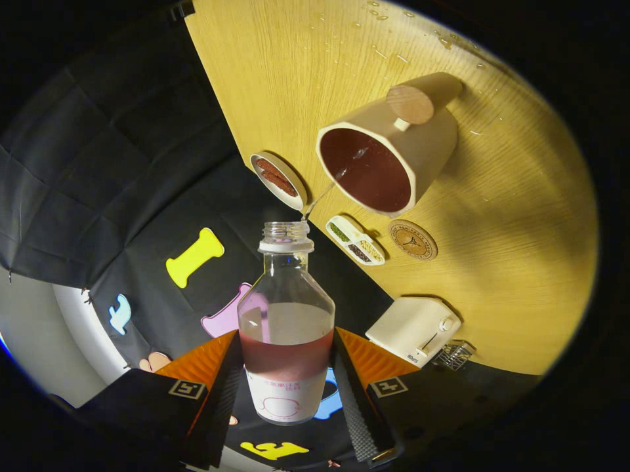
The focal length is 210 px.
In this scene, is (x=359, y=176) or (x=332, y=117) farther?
(x=332, y=117)

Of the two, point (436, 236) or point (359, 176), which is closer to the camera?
point (359, 176)

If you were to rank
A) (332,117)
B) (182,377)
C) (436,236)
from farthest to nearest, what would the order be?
(436,236), (332,117), (182,377)

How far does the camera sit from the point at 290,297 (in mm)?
111

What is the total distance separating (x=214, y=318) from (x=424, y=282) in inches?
29.15

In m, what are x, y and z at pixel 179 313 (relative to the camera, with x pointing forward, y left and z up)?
(0.724, 0.566, -0.374)

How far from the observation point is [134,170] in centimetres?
64.5

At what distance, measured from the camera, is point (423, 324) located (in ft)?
1.19

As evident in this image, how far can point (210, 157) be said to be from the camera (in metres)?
0.90

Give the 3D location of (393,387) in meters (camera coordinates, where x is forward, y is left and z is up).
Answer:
(0.064, -0.036, -0.072)

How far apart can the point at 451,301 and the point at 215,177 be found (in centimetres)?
106.4

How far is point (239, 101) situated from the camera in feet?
1.18

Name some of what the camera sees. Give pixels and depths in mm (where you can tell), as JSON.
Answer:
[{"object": "bottle", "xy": [286, 314], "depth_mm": 107}, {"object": "cup", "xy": [389, 160]}, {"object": "round coaster", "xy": [413, 240], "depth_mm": 343}, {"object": "round wooden knob", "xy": [410, 104]}, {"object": "white divided tray", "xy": [354, 240], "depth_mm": 496}, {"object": "wooden counter", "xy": [520, 262]}]

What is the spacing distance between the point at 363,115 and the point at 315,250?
688 millimetres

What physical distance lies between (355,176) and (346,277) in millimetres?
612

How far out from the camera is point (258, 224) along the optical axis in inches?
32.62

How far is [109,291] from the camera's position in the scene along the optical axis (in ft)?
2.52

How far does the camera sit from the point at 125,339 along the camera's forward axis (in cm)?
67.5
